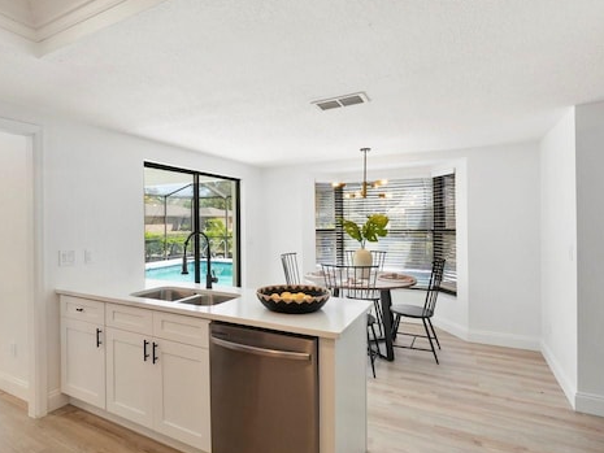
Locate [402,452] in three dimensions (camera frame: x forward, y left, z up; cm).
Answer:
(234, -60, -139)

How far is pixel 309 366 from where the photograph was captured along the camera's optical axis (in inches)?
70.0

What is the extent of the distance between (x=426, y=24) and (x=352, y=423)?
79.8 inches

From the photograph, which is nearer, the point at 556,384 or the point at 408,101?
the point at 408,101

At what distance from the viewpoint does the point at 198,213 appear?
4503mm

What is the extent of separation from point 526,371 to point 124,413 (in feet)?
11.6

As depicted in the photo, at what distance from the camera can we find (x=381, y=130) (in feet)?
11.9

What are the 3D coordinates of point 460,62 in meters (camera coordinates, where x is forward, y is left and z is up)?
(2.15, -0.86, 0.91)

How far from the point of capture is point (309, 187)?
5712 mm

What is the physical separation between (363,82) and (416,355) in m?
2.97

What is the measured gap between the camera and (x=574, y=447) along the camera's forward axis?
2.49m

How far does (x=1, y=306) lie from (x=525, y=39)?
4.20m

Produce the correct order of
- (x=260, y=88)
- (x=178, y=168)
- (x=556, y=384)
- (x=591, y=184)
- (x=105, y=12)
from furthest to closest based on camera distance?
(x=178, y=168) > (x=556, y=384) > (x=591, y=184) > (x=260, y=88) > (x=105, y=12)

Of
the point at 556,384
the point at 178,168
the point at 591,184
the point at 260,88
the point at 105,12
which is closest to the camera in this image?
the point at 105,12

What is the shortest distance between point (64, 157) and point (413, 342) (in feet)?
13.2

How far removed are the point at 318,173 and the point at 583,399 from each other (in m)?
3.96

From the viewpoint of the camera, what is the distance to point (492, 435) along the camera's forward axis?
2.58 meters

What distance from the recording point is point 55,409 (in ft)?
8.69

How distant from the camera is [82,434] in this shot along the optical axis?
2362mm

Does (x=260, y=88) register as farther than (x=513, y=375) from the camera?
No

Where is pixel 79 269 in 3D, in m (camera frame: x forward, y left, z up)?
(2.88, 1.85, -0.36)

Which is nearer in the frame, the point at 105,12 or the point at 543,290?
the point at 105,12

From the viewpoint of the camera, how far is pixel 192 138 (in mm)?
3624
